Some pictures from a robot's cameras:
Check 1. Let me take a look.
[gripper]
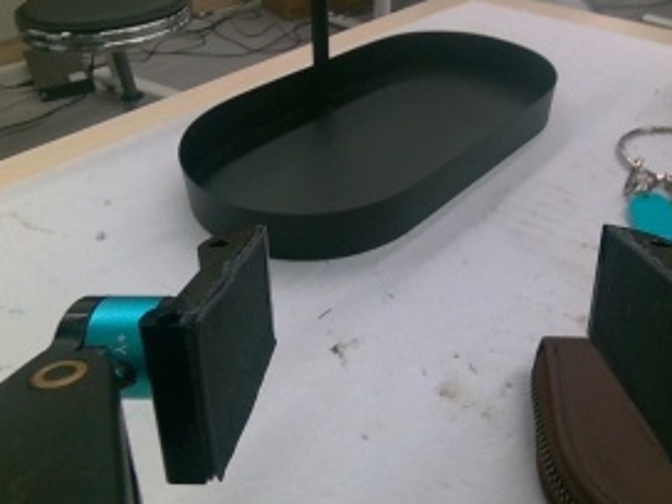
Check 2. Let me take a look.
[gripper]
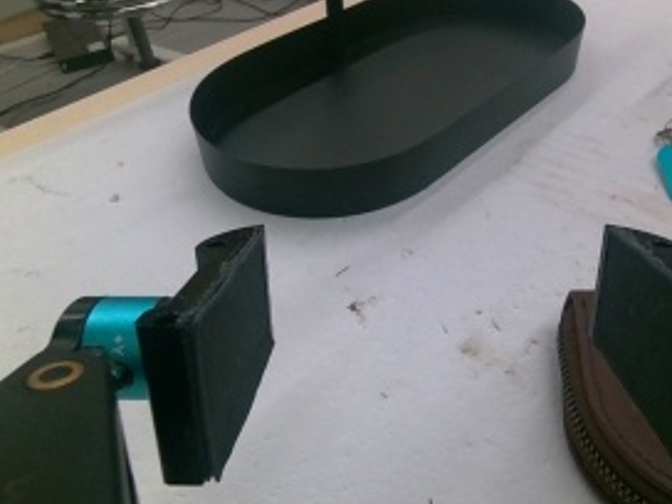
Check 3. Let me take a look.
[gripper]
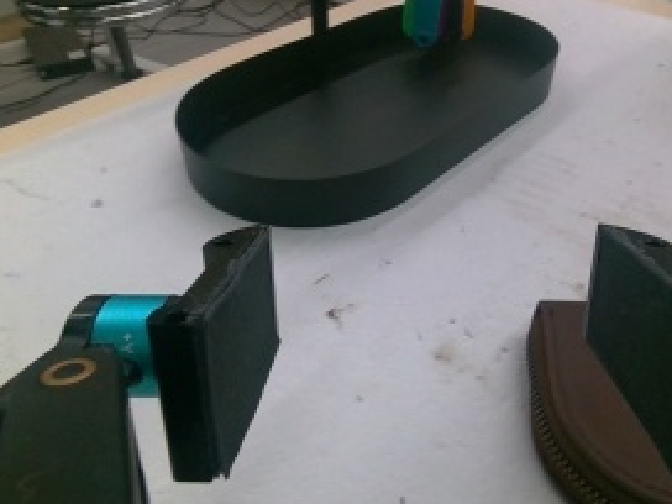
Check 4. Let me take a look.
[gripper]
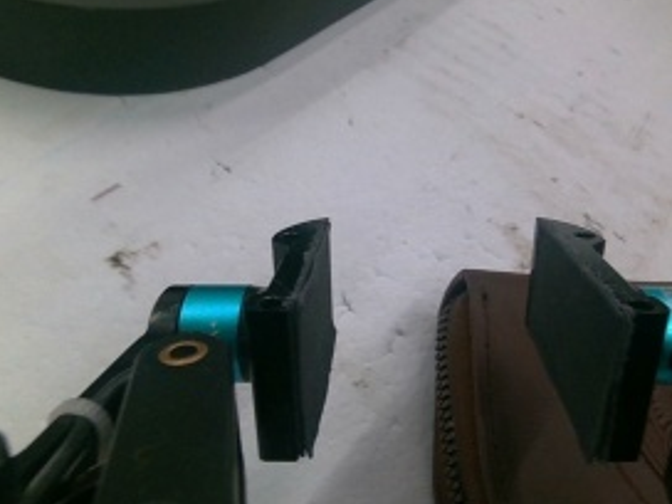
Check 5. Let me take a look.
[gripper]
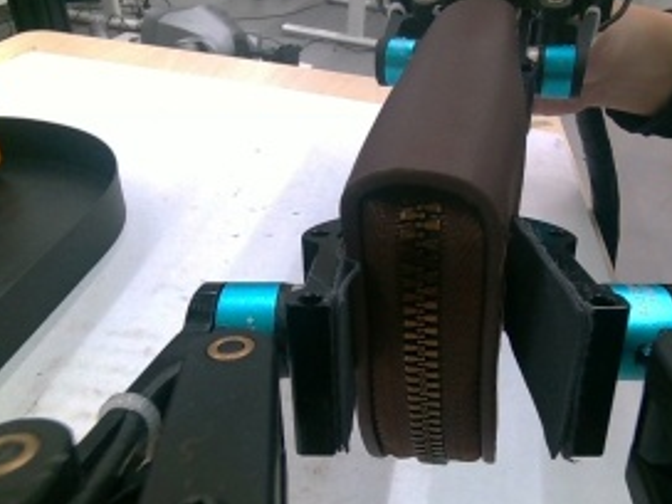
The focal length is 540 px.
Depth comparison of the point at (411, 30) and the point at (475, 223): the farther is the point at (411, 30).
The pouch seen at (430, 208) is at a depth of 0.08 metres.
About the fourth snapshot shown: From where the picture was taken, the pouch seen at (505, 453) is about 0.10 metres away.
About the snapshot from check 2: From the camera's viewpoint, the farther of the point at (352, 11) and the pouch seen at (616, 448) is the point at (352, 11).
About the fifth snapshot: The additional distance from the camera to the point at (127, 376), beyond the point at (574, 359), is 0.16 metres.
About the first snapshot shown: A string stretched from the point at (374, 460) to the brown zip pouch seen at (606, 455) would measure 0.08 metres.
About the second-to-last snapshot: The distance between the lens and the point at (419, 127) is 0.19 metres.
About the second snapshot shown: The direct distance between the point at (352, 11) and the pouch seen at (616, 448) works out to 0.34 metres.
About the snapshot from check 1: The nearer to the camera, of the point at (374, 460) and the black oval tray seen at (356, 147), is the point at (374, 460).
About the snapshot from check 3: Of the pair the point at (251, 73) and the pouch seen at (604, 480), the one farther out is the point at (251, 73).
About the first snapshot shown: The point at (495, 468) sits 0.19 metres from the camera.
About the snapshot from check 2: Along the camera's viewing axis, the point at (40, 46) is 2.14 metres out.
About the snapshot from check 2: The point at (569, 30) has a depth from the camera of 0.37 metres.
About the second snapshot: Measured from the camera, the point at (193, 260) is 0.26 metres away.
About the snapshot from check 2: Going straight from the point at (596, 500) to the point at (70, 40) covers 2.24 metres.
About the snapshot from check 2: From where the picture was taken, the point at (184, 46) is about 2.05 metres away.
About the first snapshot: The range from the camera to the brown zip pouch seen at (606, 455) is 0.16 metres.
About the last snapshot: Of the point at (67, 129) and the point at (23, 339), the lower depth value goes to the point at (23, 339).
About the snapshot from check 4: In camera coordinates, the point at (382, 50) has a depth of 0.21 metres.
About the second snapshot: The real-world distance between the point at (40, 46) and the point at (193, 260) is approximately 2.29 metres.
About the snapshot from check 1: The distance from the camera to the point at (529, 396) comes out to 0.21 metres.
